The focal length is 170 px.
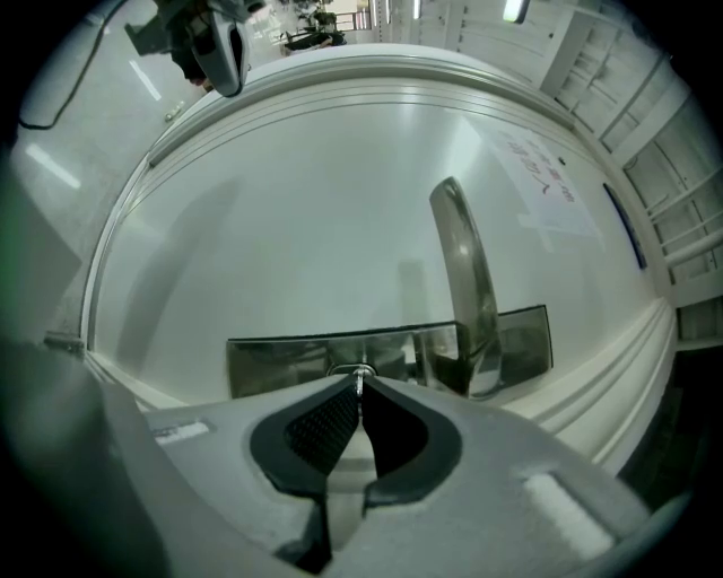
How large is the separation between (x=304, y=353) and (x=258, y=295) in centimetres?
7.7

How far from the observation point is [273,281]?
0.157m

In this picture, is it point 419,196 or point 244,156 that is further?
point 244,156

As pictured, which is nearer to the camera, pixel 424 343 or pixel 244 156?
pixel 424 343

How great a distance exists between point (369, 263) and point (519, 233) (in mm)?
182

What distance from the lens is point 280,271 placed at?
159 millimetres

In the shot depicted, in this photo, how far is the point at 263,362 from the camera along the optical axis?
132 millimetres

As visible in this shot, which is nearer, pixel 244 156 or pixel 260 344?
pixel 260 344

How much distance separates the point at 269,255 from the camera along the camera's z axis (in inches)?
6.50

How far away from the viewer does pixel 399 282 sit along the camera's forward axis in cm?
14.9

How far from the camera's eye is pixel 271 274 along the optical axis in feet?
0.522

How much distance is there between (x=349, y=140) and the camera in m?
0.210

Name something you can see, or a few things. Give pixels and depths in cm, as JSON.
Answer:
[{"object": "door lock", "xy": [282, 362], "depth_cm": 13.0}, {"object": "small round keyhole", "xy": [345, 369], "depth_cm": 12.6}, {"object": "lever handle", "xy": [463, 272], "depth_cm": 8.4}]

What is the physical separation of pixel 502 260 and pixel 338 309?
17.3cm

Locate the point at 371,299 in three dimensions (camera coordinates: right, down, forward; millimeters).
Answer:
(7, 11, 146)

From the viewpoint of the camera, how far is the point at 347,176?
187mm

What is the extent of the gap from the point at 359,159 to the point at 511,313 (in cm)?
25.2

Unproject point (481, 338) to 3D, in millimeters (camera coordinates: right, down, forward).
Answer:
(59, 25, 73)
